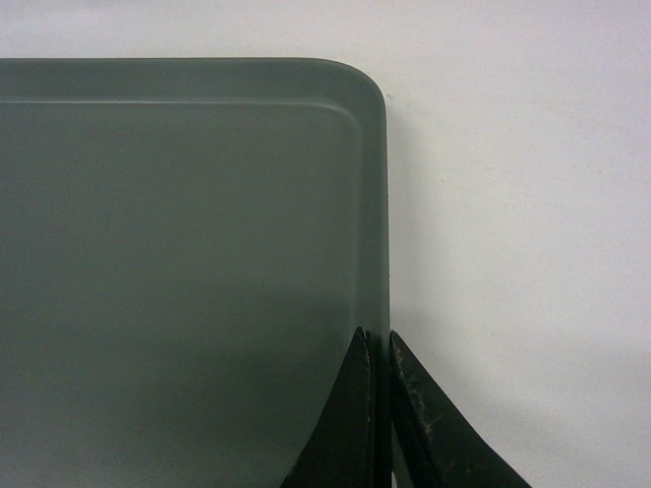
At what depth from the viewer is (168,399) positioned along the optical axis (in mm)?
102

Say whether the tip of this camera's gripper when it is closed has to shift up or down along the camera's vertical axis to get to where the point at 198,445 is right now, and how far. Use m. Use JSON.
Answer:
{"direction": "down", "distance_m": 0.024}

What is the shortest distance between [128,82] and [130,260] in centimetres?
10.1

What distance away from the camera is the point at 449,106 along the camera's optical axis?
18.6cm

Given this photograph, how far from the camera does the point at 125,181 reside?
147 millimetres

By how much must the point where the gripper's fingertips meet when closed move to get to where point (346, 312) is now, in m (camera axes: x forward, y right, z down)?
(0.014, -0.005, -0.005)

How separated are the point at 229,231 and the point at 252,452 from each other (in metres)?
0.066

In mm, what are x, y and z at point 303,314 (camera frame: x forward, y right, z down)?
(113, -8, 18)

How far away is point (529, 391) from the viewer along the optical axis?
10.9cm

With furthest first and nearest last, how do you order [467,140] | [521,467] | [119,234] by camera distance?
[467,140]
[119,234]
[521,467]

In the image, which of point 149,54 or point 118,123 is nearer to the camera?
point 118,123

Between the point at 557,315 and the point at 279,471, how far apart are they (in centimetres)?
9.1

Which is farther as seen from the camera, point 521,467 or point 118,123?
point 118,123

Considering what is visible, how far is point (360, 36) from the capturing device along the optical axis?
216 millimetres

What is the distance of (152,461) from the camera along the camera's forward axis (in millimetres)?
95

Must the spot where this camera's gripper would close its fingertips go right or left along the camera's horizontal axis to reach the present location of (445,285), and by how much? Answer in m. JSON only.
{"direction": "right", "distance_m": 0.027}

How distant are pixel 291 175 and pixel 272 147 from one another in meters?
0.017

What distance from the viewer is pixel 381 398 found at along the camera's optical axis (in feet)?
0.280

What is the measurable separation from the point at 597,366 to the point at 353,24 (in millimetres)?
201

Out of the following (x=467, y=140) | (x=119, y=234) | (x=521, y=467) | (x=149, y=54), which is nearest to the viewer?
(x=521, y=467)

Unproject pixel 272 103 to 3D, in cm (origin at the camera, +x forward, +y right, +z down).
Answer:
(17.6, -2.6, -6.4)

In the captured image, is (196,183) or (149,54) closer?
(196,183)

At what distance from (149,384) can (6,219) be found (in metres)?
0.090

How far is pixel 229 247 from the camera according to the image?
0.127 meters

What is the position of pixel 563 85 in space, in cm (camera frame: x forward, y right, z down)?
(19.1, 10.8, -7.8)

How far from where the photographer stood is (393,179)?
0.162 metres

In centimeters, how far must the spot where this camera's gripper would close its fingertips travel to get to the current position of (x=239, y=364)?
3.5
